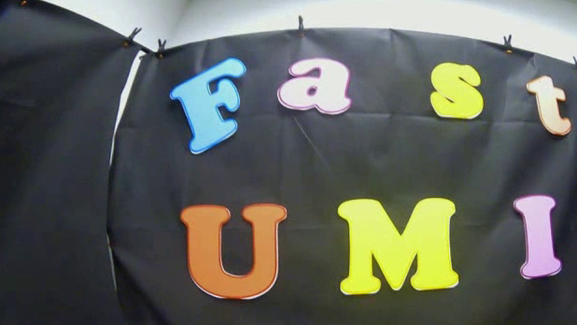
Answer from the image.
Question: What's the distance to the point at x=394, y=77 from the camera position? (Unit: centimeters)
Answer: 94.2 centimeters

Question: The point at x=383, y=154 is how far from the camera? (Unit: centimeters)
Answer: 83.8 centimeters

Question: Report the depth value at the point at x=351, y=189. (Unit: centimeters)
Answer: 81.3 centimeters

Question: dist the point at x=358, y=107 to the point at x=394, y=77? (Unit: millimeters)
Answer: 193 millimeters

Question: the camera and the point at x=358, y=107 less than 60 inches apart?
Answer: yes

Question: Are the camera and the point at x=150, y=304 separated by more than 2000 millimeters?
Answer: no

